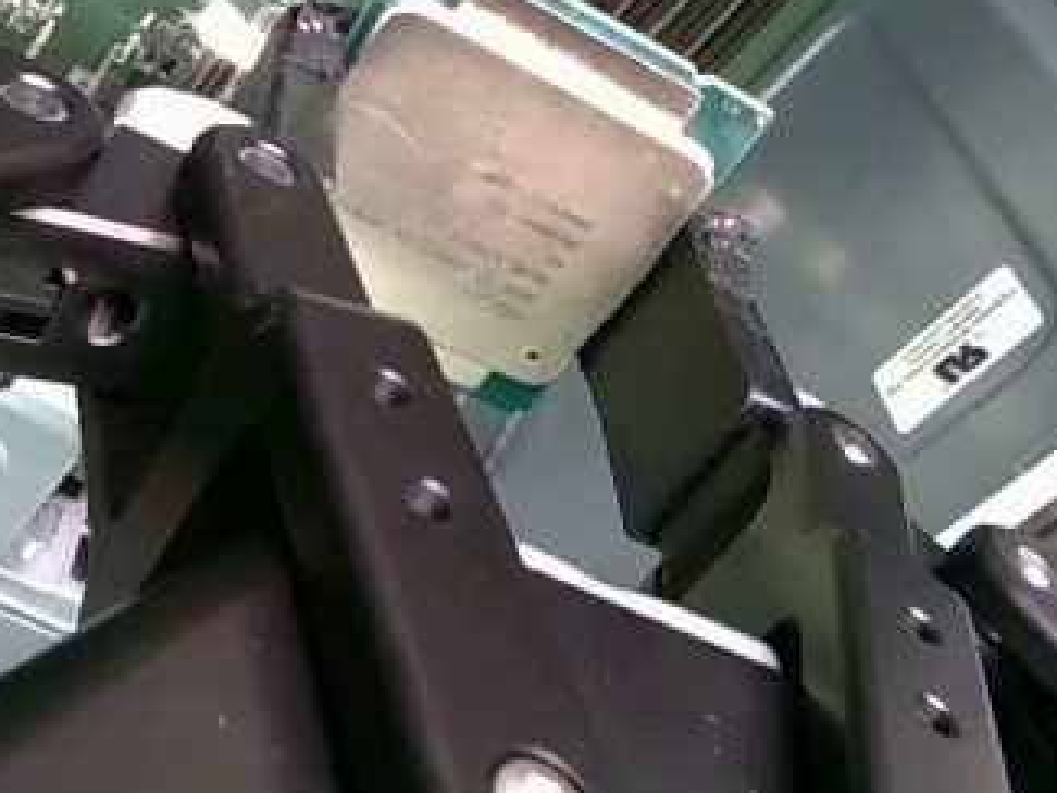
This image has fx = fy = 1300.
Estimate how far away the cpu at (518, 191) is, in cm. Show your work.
Physical size ≈ 4.2 cm
Opposite edges: (340, 88), (647, 267)
Apparent size = √((647 - 340)² + (267 - 88)²) = 355 px
Depth = focal length × physical size / apparent size = 1300 × 4.2 / 355 = 15.4 cm
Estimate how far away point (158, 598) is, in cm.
7.3
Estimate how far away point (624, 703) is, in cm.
8.3
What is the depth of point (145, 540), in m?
0.099
